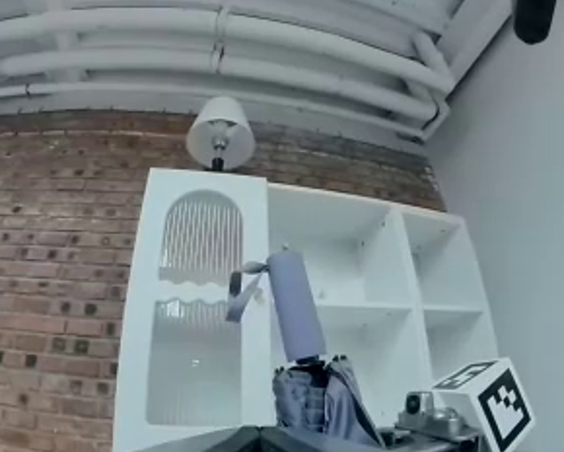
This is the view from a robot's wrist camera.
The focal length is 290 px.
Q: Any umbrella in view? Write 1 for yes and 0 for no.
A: 1
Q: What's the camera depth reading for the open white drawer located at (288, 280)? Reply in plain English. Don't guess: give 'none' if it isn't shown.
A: none
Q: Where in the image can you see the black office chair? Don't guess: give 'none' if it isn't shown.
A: none
